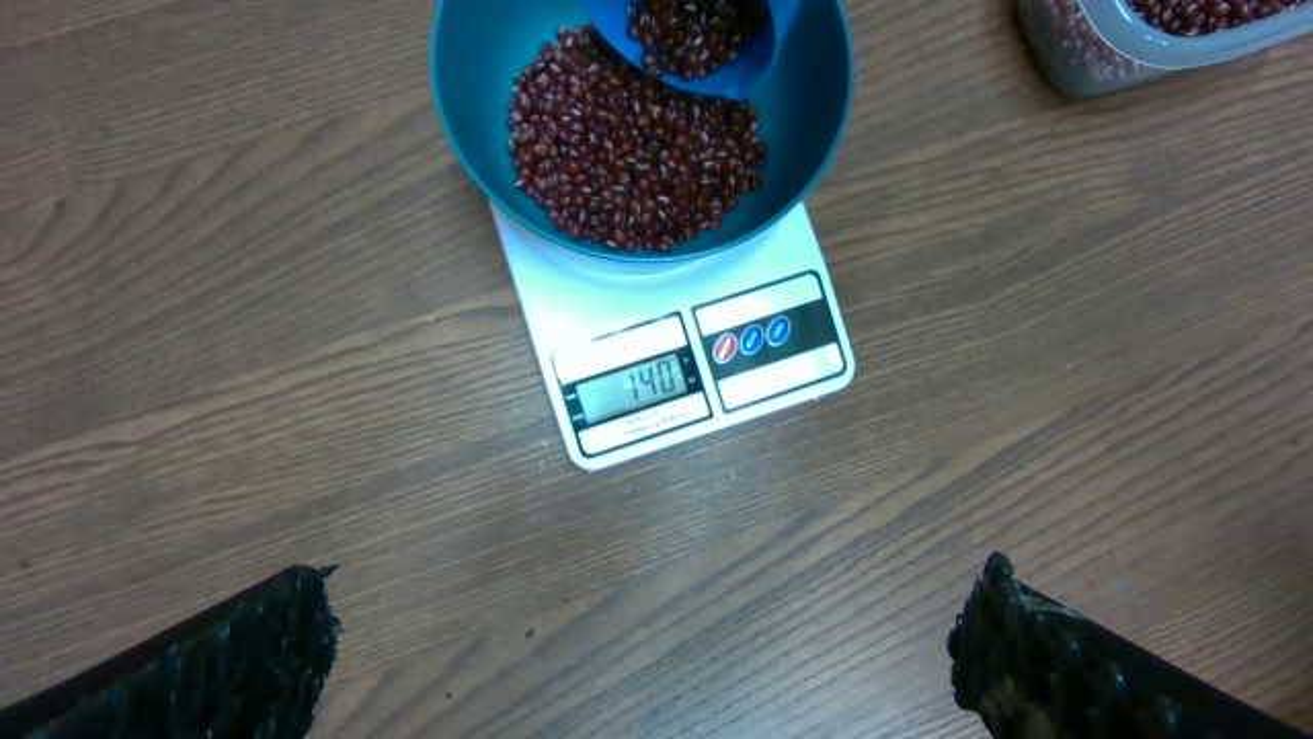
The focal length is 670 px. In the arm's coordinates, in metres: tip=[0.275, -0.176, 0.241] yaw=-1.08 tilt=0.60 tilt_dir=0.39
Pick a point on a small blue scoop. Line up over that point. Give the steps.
Small blue scoop: at (731, 81)
Going straight down, the gripper lands at: (621, 506)
Offset right in the image ≈ 0.048 m
Offset up in the image ≈ 0.203 m
Image right, in the arm's axes = (cos(yaw), sin(yaw)) = (cos(-1.08), sin(-1.08)) = (0.471, -0.882)
Image up, in the arm's axes = (-sin(yaw), cos(yaw)) = (0.882, 0.471)
Move = offset right × image right + offset up × image up = 0.048 × (0.471, -0.882) + 0.203 × (0.882, 0.471) = (0.202, 0.053) m
New position = tip + move = (0.275, -0.176) + (0.202, 0.053) = (0.477, -0.123) m
Distance to move = √(0.202² + 0.053²) = 0.209 m
Lined up before the move (within 0.02 m)? 0.209 ≥ 0.02, so no
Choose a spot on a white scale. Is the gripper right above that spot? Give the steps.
White scale: at (690, 345)
Going straight down, the gripper lands at: (621, 506)
Offset right in the image ≈ 0.033 m
Offset up in the image ≈ 0.081 m
Image right, in the arm's axes = (cos(yaw), sin(yaw)) = (cos(-1.08), sin(-1.08)) = (0.471, -0.882)
Image up, in the arm's axes = (-sin(yaw), cos(yaw)) = (0.882, 0.471)
Move = offset right × image right + offset up × image up = 0.033 × (0.471, -0.882) + 0.081 × (0.882, 0.471) = (0.087, 0.009) m
New position = tip + move = (0.275, -0.176) + (0.087, 0.009) = (0.362, -0.167) m
Distance to move = √(0.087² + 0.009²) = 0.087 m
Lined up (within 0.02 m)? 0.087 ≥ 0.02, so no
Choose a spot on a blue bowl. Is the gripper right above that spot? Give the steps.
Blue bowl: at (489, 31)
Going straight down, the gripper lands at: (621, 506)
Offset right in the image ≈ -0.063 m
Offset up in the image ≈ 0.209 m
Image right, in the arm's axes = (cos(yaw), sin(yaw)) = (cos(-1.08), sin(-1.08)) = (0.471, -0.882)
Image up, in the arm's axes = (-sin(yaw), cos(yaw)) = (0.882, 0.471)
Move = offset right × image right + offset up × image up = -0.063 × (0.471, -0.882) + 0.209 × (0.882, 0.471) = (0.155, 0.154) m
New position = tip + move = (0.275, -0.176) + (0.155, 0.154) = (0.430, -0.022) m
Distance to move = √(0.155² + 0.154²) = 0.218 m
Lined up (within 0.02 m)? 0.218 ≥ 0.02, so no
